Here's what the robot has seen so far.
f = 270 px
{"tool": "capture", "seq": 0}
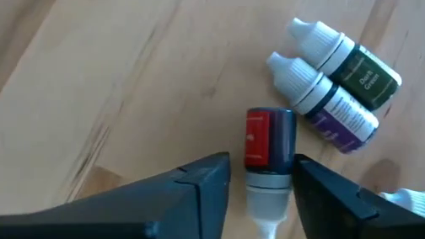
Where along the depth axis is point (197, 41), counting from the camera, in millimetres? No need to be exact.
115 mm
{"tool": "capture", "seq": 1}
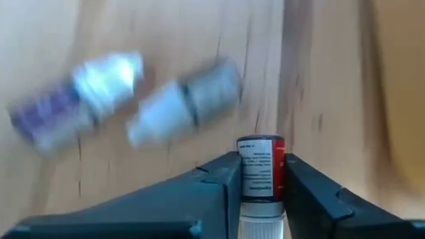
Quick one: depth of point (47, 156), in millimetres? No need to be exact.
118 mm
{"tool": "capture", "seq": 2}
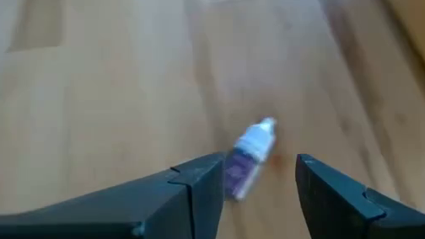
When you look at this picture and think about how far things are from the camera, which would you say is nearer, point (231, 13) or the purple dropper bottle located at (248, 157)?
The purple dropper bottle located at (248, 157)
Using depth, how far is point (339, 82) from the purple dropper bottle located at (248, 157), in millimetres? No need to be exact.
84 mm
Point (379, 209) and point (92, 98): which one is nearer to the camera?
Point (379, 209)
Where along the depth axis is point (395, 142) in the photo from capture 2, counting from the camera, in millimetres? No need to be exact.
157 mm
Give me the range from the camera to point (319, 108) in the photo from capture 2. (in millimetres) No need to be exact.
167 mm
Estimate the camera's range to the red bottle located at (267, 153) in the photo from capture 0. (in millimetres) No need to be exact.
95 mm
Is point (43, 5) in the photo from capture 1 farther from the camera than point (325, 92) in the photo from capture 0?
Yes
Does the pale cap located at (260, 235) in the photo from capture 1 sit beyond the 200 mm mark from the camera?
No
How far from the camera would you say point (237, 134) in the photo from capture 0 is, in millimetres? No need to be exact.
113 mm
